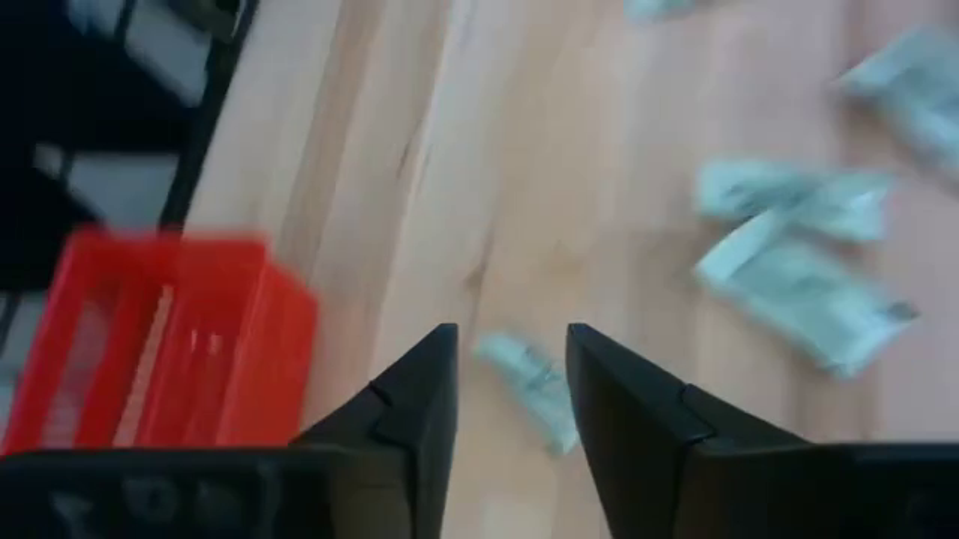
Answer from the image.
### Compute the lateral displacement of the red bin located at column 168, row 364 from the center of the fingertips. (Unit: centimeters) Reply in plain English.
My estimate is 17.1 centimeters to the left.

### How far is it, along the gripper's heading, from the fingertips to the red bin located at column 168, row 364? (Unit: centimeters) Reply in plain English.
12.2 centimeters forward.

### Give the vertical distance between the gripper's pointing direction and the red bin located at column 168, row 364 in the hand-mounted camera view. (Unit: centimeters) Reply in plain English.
The red bin located at column 168, row 364 is 8.1 centimeters down.

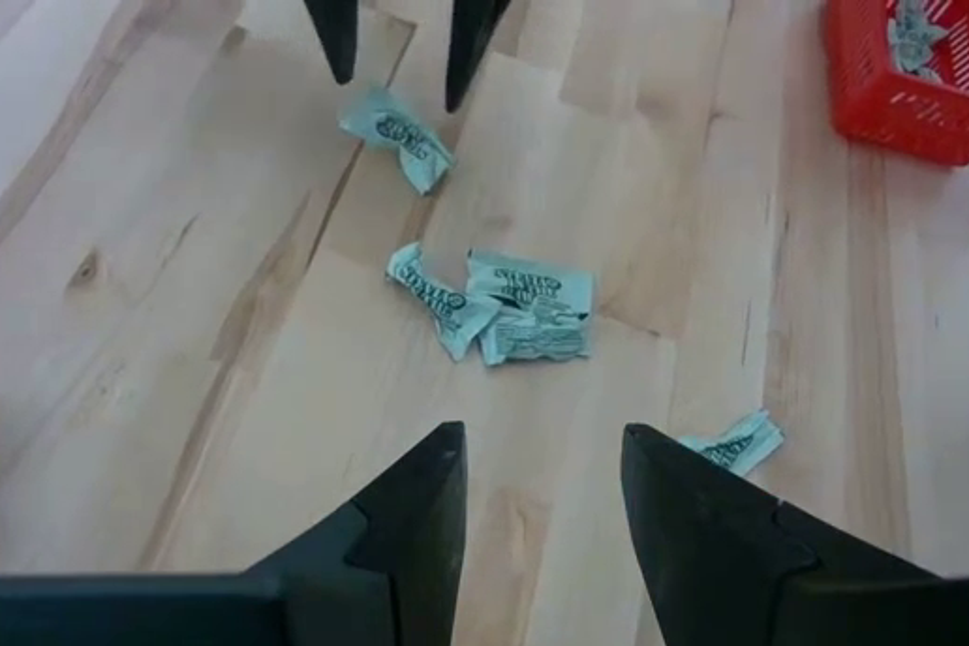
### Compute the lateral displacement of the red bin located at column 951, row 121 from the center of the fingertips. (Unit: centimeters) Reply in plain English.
My estimate is 24.8 centimeters to the right.

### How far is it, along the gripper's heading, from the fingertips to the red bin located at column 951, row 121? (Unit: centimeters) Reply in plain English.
26.6 centimeters forward.

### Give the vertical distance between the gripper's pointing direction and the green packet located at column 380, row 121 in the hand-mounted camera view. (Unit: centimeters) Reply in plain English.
The green packet located at column 380, row 121 is 5.6 centimeters up.

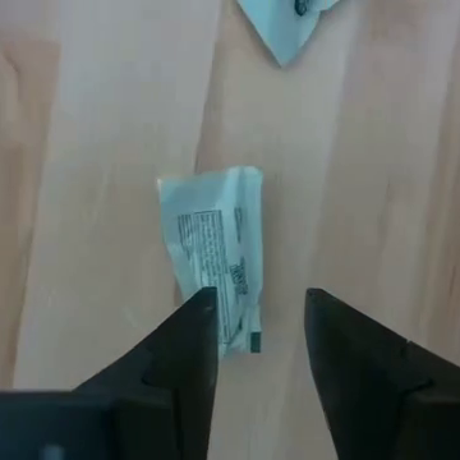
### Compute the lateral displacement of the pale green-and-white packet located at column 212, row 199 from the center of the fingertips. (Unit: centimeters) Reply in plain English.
My estimate is 1.4 centimeters to the left.

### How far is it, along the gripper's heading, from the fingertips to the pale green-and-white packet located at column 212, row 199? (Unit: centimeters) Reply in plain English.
2.9 centimeters forward.

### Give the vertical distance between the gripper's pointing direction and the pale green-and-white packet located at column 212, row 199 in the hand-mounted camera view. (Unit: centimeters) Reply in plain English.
The pale green-and-white packet located at column 212, row 199 is 2.1 centimeters up.

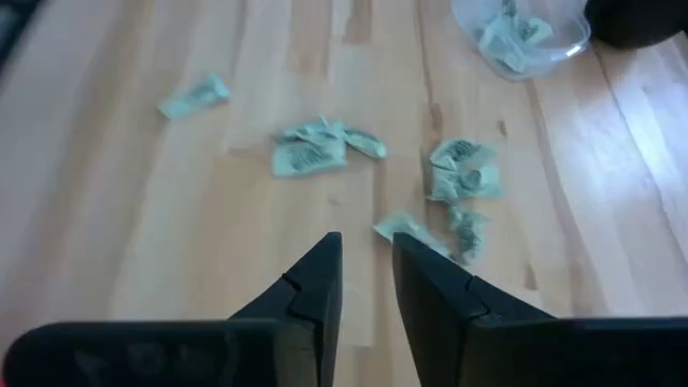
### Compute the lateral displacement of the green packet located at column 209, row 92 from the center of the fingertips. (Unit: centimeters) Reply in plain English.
My estimate is 12.7 centimeters to the left.

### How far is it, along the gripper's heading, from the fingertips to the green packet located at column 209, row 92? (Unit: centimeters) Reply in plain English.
22.1 centimeters forward.

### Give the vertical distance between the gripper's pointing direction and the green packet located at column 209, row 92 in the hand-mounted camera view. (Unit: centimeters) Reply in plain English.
The green packet located at column 209, row 92 is 2.9 centimeters up.

